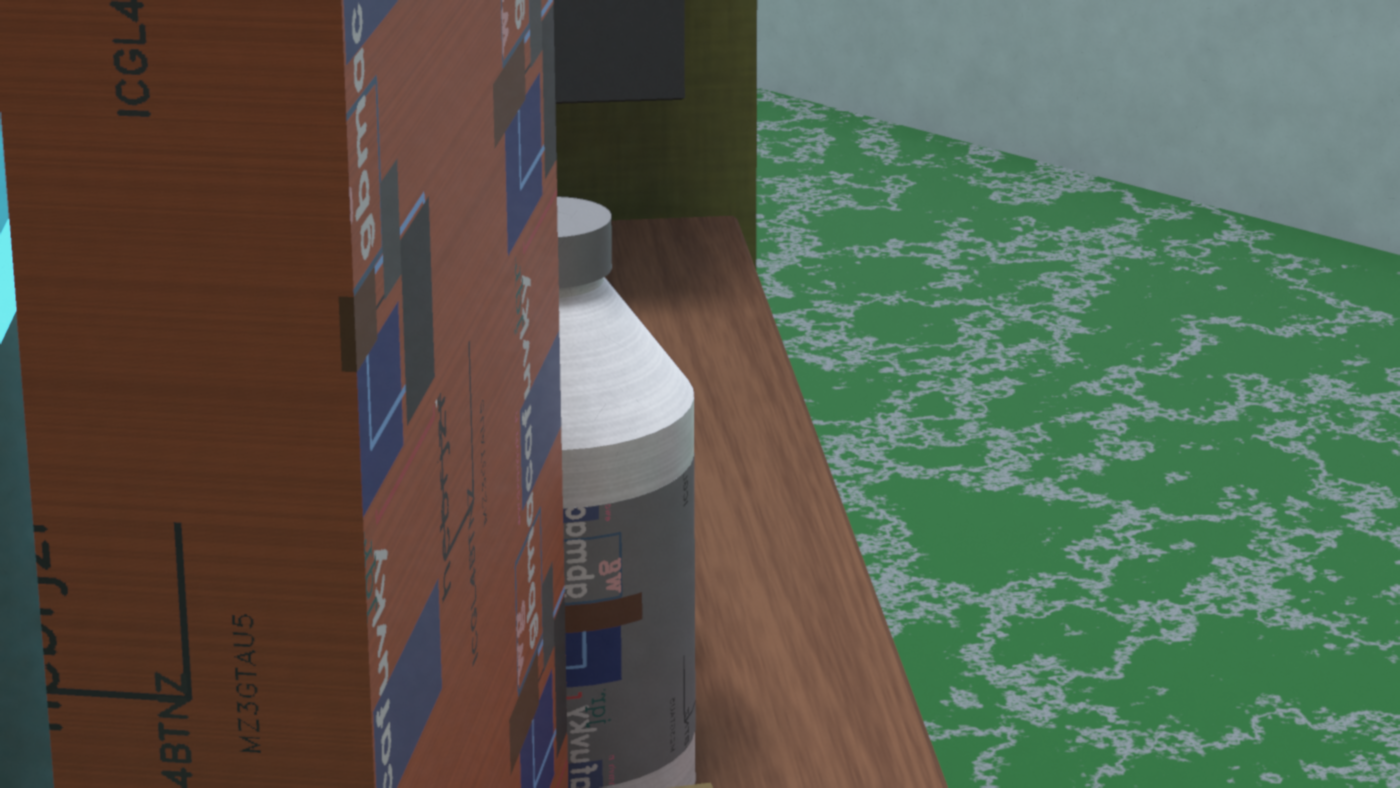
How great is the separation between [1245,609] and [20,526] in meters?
2.216

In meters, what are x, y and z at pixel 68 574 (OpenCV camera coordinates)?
(-0.112, 0.032, 0.633)

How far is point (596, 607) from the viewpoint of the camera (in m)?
0.863

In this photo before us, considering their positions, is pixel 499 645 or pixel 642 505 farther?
pixel 642 505

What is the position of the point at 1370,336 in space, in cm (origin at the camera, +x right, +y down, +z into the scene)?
(65.3, -5.6, 346.2)

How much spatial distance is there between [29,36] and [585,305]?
0.277 m

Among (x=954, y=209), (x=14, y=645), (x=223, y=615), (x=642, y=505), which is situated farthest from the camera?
(x=954, y=209)

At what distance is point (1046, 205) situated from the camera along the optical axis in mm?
3830

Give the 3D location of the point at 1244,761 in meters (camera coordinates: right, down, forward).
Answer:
(0.405, 0.273, 2.644)

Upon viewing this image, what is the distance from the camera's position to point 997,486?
312.3 centimetres

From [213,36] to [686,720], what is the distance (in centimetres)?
34.6

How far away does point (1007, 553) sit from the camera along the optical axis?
2.992 meters

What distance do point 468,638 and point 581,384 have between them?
0.139m

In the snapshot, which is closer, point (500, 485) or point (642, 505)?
point (500, 485)

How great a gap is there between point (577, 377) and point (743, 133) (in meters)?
0.503

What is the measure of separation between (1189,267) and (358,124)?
3096mm

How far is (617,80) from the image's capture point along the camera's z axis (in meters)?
1.161

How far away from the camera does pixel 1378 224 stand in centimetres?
368.8

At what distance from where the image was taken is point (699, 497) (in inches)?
42.72

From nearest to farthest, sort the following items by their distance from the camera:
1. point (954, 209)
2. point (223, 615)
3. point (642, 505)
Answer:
point (223, 615) → point (642, 505) → point (954, 209)

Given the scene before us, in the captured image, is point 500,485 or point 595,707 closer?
point 500,485

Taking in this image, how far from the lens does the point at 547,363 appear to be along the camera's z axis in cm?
80.0

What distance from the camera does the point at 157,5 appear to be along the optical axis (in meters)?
0.590
